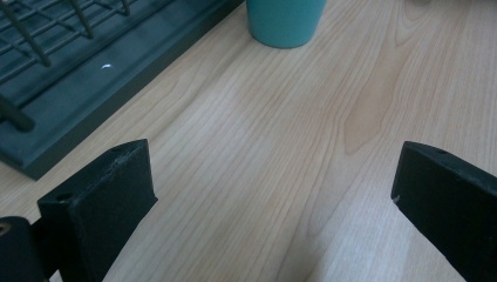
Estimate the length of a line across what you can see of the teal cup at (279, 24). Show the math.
Real size ≈ 5.5 cm
Edges: (249, 24), (317, 24)
Size in the image = 317 - 249 = 68 px
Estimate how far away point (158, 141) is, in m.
0.16
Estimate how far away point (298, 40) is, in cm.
20.6
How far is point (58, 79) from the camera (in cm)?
15.5
